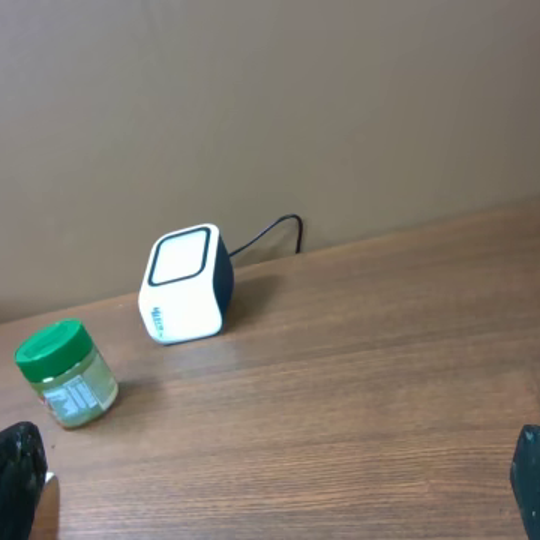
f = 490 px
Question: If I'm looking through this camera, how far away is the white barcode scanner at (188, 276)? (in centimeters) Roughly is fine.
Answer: 52 cm.

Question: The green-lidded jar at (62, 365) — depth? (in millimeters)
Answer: 428 mm.

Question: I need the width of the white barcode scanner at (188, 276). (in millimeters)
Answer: 107 mm.

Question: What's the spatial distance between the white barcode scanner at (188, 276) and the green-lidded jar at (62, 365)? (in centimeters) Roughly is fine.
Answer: 15 cm.

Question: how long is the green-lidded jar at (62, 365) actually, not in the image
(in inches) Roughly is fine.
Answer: 4 in.

